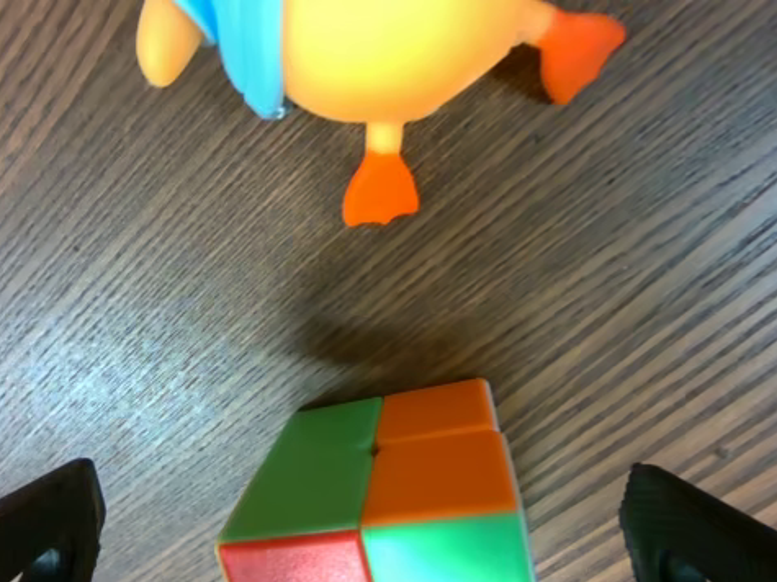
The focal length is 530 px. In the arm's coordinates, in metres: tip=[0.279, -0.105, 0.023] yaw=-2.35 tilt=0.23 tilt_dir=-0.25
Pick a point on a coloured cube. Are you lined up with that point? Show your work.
Coloured cube: at (380, 504)
Where the gripper would land: (365, 487)
Offset right in the picture ≈ 0.003 m
Offset up in the picture ≈ 0.001 m
Picture right, in the arm's axes = (cos(yaw), sin(yaw)) = (cos(-2.35), sin(-2.35)) = (-0.703, -0.711)
Picture up, in the arm's axes = (-sin(yaw), cos(yaw)) = (0.711, -0.703)
Move = offset right × picture right + offset up × picture up = 0.003 × (-0.703, -0.711) + 0.001 × (0.711, -0.703) = (-0.001, -0.003) m
Goal = tip + move = (0.279, -0.105) + (-0.001, -0.003) = (0.278, -0.108) m
Length of the move = √((-0.001)² + (-0.003)²) = 0.003 m
Lined up (within 0.02 m)? 0.003 < 0.02, so yes
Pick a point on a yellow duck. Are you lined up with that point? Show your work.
Yellow duck: at (368, 59)
Where the gripper would land: (365, 487)
Offset right in the picture ≈ 0.000 m
Offset up in the picture ≈ 0.071 m
Picture right, in the arm's axes = (cos(yaw), sin(yaw)) = (cos(-2.35), sin(-2.35)) = (-0.703, -0.711)
Picture up, in the arm's axes = (-sin(yaw), cos(yaw)) = (0.711, -0.703)
Move = offset right × picture right + offset up × picture up = 0.000 × (-0.703, -0.711) + 0.071 × (0.711, -0.703) = (0.050, -0.050) m
Goal = tip + move = (0.279, -0.105) + (0.050, -0.050) = (0.329, -0.155) m
Length of the move = √(0.050² + (-0.050)²) = 0.071 m
Lined up (within 0.02 m)? 0.071 ≥ 0.02, so no
